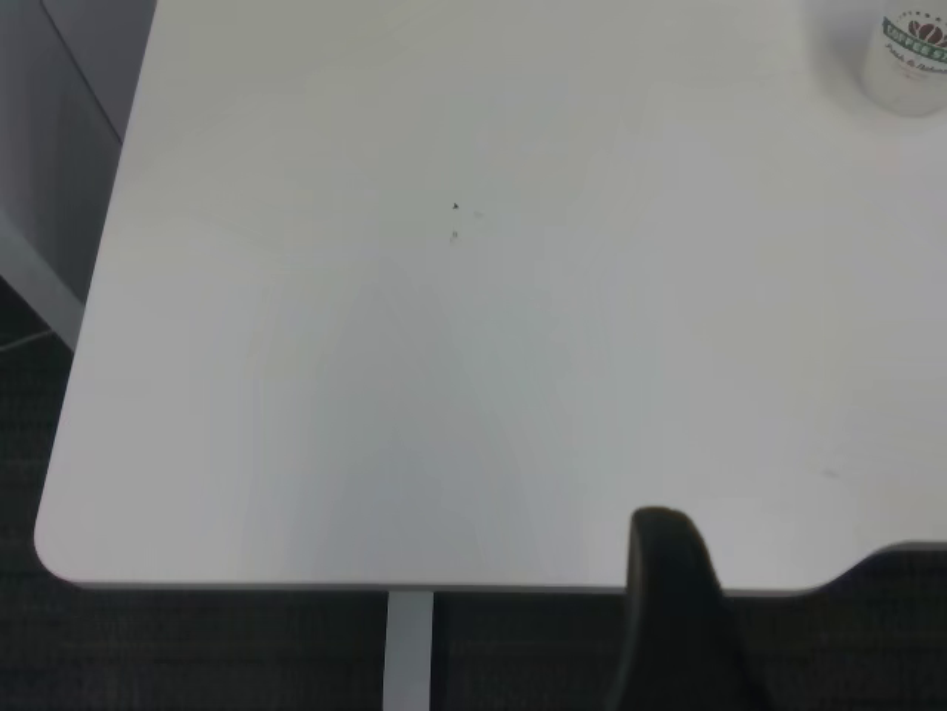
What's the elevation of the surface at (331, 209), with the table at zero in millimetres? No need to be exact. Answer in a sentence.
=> Relative to the table, the height of the surface at (331, 209) is 0 mm.
